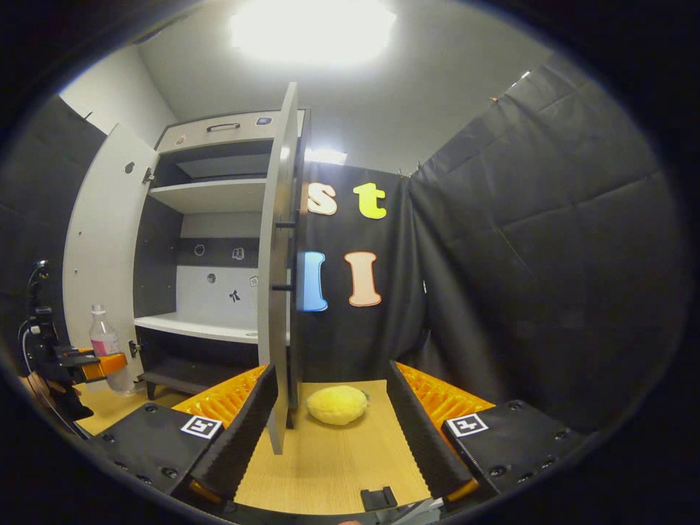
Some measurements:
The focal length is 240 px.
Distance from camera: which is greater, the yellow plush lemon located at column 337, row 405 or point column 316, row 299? Point column 316, row 299
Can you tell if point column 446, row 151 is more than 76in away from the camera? Nope
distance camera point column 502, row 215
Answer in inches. About 28.1in
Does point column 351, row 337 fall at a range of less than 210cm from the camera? Yep
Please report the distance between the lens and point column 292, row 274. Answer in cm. About 53.2cm
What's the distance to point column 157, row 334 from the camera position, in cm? About 58.2cm
